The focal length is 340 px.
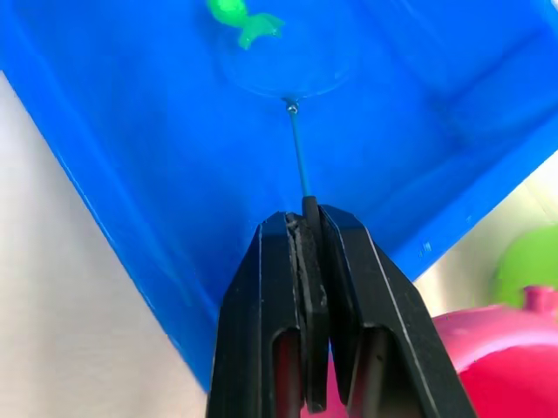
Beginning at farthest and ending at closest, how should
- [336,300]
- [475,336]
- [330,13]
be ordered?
[330,13] → [475,336] → [336,300]

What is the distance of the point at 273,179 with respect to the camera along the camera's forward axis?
0.156m

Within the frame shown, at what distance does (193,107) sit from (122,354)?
0.108m

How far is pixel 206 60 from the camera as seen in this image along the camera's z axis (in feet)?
0.521

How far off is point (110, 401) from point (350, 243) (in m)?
0.121

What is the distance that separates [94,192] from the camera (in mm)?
102

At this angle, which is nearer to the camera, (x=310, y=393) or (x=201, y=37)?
(x=310, y=393)

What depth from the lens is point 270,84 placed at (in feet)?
0.543

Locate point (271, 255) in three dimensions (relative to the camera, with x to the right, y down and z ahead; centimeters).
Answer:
(-0.2, 1.0, 6.9)

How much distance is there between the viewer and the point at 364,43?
0.189 meters

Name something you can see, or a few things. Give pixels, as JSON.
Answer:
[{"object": "net", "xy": [298, 151]}]

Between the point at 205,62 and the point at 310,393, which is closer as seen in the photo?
the point at 310,393

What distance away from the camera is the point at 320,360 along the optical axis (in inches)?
2.58

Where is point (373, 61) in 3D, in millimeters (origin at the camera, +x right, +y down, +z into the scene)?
(53, -82, 191)

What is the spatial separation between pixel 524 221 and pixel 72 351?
258mm

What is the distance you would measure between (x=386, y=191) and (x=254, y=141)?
0.072m

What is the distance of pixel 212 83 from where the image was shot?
0.519 feet

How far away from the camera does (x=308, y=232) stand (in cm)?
8.1
